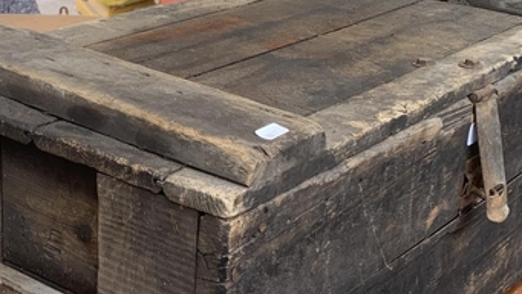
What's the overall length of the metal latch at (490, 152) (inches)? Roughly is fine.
5
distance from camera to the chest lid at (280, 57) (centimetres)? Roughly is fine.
162
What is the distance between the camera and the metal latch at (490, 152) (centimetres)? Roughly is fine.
160
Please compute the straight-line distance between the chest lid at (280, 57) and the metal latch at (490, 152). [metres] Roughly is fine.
0.23
